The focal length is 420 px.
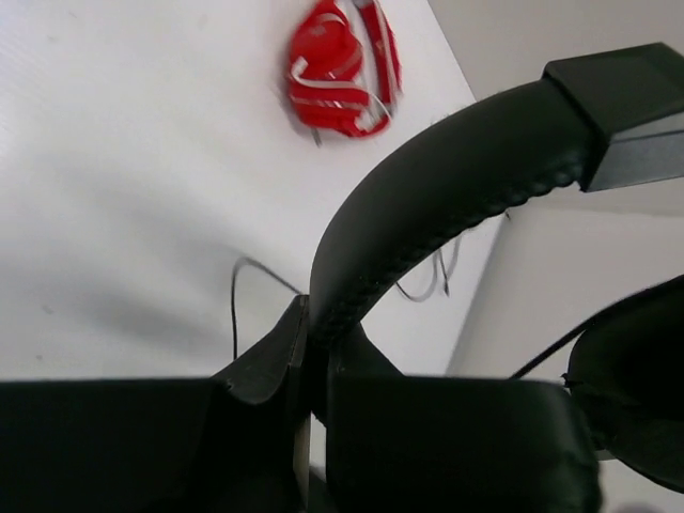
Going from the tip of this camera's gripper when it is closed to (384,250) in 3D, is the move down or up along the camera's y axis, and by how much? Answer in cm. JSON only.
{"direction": "up", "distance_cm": 1.8}

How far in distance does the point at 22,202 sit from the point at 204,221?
0.153 m

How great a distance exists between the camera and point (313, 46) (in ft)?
1.399

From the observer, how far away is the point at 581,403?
17.3cm

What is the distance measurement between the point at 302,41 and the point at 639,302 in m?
0.393

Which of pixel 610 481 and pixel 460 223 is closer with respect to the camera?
pixel 460 223

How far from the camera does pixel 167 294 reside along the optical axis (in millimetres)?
413

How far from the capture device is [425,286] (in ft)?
2.494

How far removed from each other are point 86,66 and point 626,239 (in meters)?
0.973

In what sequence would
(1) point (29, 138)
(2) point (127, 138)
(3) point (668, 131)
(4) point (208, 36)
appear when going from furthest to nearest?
(4) point (208, 36) → (2) point (127, 138) → (1) point (29, 138) → (3) point (668, 131)

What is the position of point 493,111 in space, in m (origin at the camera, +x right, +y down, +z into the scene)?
(0.027, -0.027, 0.074)

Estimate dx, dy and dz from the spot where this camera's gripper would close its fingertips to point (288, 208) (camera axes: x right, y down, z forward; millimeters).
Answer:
(-59, -79, 357)

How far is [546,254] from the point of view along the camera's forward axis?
37.82 inches

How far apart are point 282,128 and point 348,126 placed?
0.077m

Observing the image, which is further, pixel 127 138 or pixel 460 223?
pixel 127 138

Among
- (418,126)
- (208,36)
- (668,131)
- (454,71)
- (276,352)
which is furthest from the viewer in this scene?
(454,71)

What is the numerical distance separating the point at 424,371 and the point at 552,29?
60.1 centimetres

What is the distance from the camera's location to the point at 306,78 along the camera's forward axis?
432mm

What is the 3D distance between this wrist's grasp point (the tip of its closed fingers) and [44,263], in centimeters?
30.0

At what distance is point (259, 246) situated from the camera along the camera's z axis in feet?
1.588

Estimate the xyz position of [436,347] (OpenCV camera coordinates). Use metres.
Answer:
(0.186, 0.172, 0.825)

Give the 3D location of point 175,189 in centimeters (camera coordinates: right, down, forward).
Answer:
(-16.0, -6.8, 40.4)

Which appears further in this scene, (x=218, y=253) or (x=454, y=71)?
(x=454, y=71)

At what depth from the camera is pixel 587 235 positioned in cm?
92.6

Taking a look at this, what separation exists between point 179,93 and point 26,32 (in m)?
0.117

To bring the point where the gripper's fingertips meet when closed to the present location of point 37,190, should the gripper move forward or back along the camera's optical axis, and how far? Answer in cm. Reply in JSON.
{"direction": "forward", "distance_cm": 17.5}

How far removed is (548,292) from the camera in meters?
0.916
